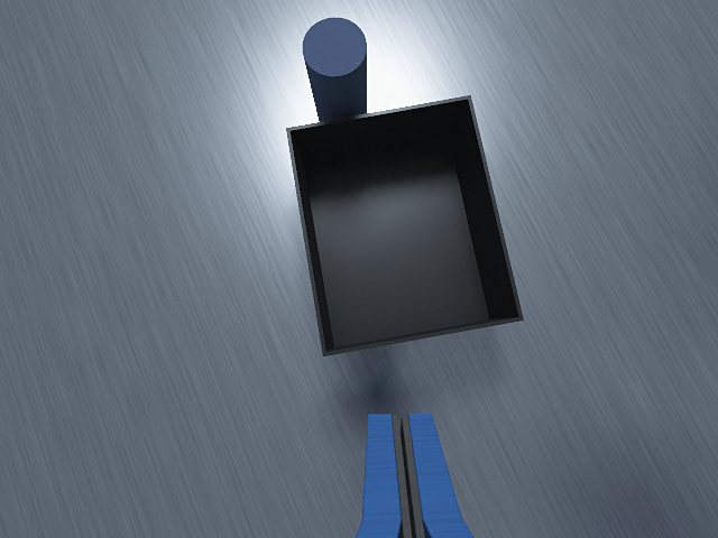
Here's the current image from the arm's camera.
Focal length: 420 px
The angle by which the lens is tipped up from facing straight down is 8°.
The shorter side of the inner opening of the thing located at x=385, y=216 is 9.0 centimetres.
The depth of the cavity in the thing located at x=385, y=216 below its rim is 4.7 centimetres.
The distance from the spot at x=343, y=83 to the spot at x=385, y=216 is 8.3 centimetres.
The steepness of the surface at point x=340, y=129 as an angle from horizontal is 90°.
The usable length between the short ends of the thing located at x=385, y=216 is 11.0 centimetres.
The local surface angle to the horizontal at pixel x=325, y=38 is 0°.
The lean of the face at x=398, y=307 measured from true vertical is 90°.
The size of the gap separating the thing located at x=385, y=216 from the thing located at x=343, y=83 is 0.6 centimetres.
